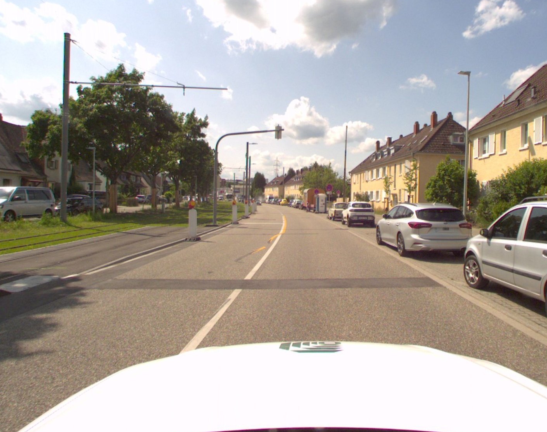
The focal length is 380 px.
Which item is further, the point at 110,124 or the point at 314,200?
the point at 314,200

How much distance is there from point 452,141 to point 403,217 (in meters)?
30.3

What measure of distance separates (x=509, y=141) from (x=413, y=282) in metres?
18.1

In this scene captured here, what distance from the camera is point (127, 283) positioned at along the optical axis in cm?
733

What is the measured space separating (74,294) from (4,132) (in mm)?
46827

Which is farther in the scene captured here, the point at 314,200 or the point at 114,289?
the point at 314,200

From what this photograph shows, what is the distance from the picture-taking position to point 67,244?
43.7 ft

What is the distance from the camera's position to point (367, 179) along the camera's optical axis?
53.8 meters

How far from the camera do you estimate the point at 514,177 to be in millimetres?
16480

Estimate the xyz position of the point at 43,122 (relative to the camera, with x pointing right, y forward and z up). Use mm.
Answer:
(-16365, 28504, 6715)

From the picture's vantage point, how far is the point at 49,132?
26775 mm

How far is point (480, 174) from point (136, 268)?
22761 mm

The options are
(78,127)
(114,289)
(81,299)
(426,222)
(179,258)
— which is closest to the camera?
(81,299)

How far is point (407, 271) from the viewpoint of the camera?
786 cm

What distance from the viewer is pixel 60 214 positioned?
2301 cm

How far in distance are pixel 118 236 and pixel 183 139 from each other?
2901 centimetres

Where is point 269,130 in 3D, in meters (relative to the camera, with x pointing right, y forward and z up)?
(-0.10, 22.19, 5.03)

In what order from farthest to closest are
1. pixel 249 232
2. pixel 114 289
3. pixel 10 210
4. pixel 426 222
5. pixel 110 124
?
pixel 110 124 → pixel 10 210 → pixel 249 232 → pixel 426 222 → pixel 114 289

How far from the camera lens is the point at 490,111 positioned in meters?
24.4

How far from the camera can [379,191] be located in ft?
157

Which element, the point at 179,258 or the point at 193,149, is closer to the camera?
the point at 179,258

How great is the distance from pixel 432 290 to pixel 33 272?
26.9ft

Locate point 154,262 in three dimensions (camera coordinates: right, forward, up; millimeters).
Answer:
(-2918, 9798, -1130)
